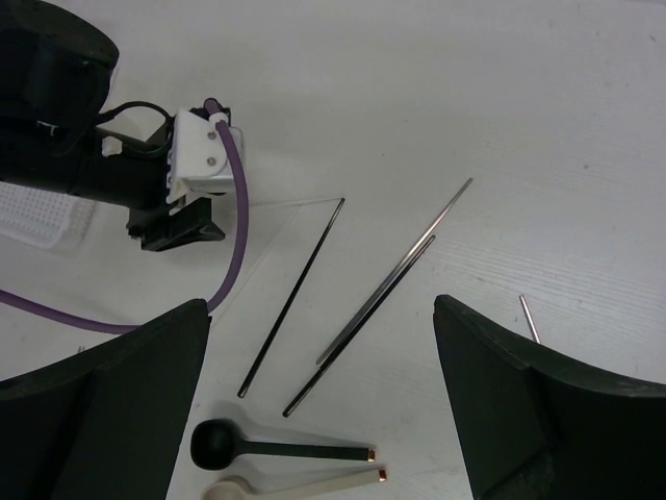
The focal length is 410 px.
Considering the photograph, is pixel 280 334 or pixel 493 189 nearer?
pixel 493 189

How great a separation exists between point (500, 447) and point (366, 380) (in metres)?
0.308

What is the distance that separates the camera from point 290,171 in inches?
17.61

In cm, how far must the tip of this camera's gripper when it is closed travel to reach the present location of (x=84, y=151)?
24.2

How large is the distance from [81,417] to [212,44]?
52.8 centimetres

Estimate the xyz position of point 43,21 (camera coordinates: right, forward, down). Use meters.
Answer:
(-0.166, 0.232, -0.132)

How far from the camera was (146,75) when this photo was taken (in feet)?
1.718

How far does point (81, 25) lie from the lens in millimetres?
252

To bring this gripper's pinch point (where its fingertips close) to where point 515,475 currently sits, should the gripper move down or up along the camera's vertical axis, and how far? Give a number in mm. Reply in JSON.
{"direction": "down", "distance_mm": 26}

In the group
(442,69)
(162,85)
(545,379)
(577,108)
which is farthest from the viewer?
(162,85)

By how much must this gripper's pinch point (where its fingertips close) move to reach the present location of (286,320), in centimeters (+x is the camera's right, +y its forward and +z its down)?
(-4.4, 27.0, 4.9)

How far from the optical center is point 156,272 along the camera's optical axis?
1.539 ft

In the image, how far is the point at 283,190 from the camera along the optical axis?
44.5 centimetres

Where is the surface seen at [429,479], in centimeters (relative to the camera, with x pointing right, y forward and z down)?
(8.3, 36.0, 20.0)

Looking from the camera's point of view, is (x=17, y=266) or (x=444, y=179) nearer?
(x=444, y=179)

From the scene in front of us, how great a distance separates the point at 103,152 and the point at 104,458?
0.893 feet

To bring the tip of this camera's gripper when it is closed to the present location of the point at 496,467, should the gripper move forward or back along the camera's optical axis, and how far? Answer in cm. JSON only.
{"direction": "back", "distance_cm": 5.7}

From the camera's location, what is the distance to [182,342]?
0.404ft

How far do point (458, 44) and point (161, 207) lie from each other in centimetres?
33.6

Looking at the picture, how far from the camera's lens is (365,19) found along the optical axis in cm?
45.7

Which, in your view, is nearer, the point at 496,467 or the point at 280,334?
the point at 496,467

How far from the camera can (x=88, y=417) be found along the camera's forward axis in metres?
0.077

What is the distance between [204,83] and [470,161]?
0.329 meters

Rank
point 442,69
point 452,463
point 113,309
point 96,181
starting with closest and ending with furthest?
point 96,181
point 452,463
point 442,69
point 113,309

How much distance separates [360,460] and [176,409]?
0.986 ft

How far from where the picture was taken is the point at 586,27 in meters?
0.394

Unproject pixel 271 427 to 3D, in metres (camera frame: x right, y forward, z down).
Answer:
(-0.063, 0.404, 0.172)
